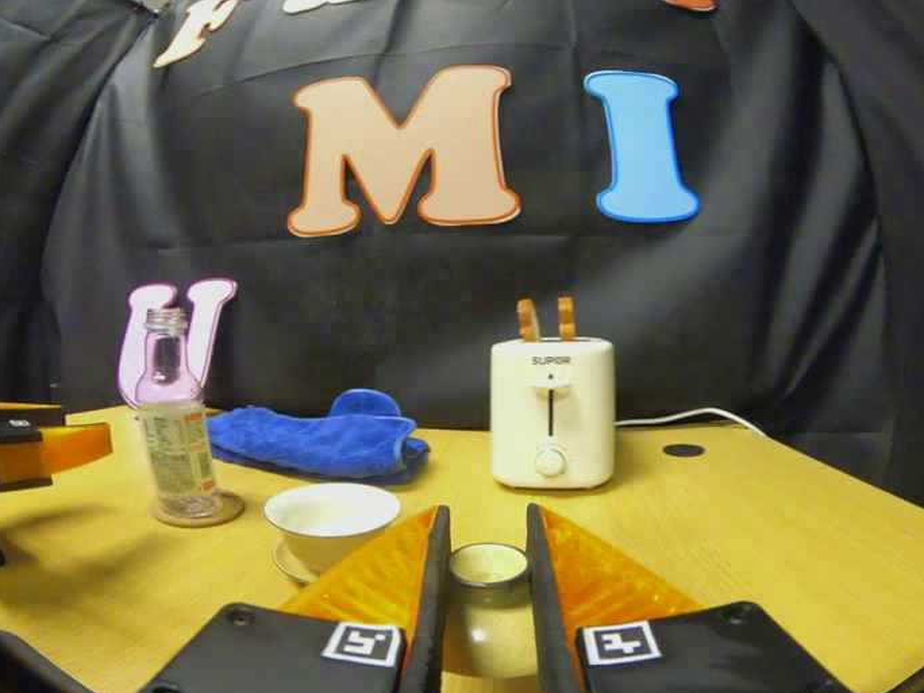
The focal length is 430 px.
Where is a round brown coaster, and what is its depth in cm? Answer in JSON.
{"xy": [231, 509], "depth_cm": 31.1}
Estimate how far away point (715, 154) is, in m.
0.596
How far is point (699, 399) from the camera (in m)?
0.627
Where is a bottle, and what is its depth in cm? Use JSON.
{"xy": [165, 395], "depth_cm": 28.1}
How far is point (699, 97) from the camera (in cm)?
59.0
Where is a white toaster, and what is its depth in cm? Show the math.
Position in the image: (550, 397)
Endpoints: (491, 413), (613, 413)
Size in pixels = 613 - 491 = 122 px
Actual size ≈ 12.4 cm
Depth = focal length × actual size / size in pixels = 430 × 12.4 / 122 = 43.7 cm
